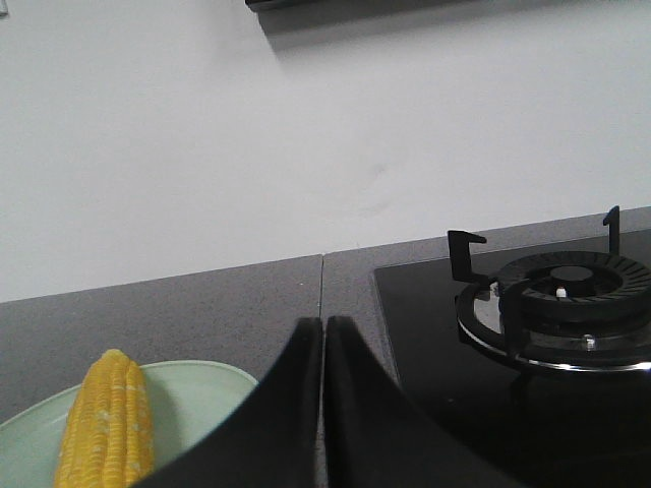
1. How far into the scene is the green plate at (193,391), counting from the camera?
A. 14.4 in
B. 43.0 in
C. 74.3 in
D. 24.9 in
A
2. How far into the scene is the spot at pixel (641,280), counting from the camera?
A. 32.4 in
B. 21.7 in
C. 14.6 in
C
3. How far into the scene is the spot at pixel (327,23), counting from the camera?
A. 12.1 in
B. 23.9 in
B
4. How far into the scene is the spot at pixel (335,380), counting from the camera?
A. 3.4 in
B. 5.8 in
A
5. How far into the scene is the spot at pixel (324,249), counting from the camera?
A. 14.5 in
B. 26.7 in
B
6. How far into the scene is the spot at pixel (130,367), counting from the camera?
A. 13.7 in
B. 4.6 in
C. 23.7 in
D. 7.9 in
A
